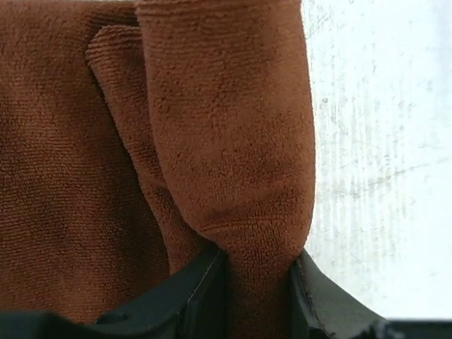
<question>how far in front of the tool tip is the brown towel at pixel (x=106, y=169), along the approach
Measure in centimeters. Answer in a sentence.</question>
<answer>The along-axis distance from the fingertips to the brown towel at pixel (x=106, y=169) works out to 1.3 centimeters.</answer>
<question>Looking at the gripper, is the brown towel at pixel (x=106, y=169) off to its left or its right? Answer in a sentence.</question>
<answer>To bring the tool in line with the brown towel at pixel (x=106, y=169), nudge it left.</answer>
